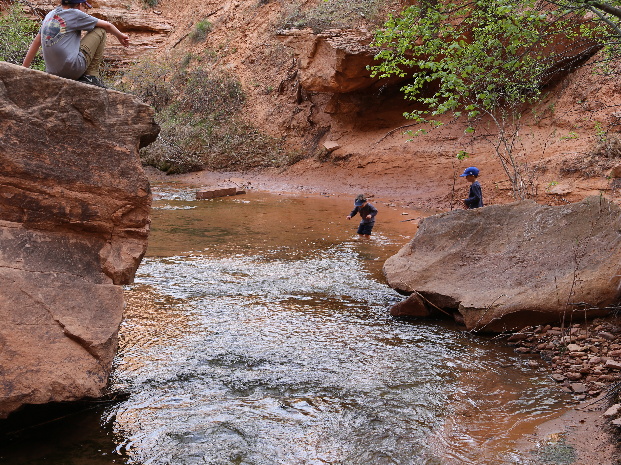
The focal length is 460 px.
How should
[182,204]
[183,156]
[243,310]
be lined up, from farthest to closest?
[183,156] > [182,204] > [243,310]

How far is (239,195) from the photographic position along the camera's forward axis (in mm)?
14675

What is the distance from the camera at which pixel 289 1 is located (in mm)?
21370

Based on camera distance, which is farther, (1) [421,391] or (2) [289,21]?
(2) [289,21]

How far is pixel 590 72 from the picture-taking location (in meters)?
8.46

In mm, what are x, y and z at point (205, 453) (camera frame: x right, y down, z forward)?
(-654, 1376, 2877)

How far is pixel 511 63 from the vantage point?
485 cm

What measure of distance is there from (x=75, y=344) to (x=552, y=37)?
734 centimetres

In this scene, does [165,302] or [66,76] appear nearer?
[66,76]

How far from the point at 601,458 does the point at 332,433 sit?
5.22ft

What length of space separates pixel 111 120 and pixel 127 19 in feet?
82.0

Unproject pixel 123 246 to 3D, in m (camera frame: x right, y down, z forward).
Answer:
(-1.46, 0.11, 3.60)

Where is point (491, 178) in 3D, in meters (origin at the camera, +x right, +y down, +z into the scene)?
(4.72, -1.42, 12.10)

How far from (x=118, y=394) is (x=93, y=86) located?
2301 mm

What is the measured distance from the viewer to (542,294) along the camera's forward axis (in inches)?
183

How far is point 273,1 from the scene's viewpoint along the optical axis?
2213cm

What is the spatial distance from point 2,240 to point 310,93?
17332 millimetres

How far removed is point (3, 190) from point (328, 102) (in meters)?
16.1

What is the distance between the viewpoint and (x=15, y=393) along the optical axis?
2.79 metres

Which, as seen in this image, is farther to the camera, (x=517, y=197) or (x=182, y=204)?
(x=182, y=204)

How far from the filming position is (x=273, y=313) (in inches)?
204

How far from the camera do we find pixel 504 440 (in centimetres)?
302

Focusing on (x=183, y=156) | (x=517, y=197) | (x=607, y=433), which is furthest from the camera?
(x=183, y=156)
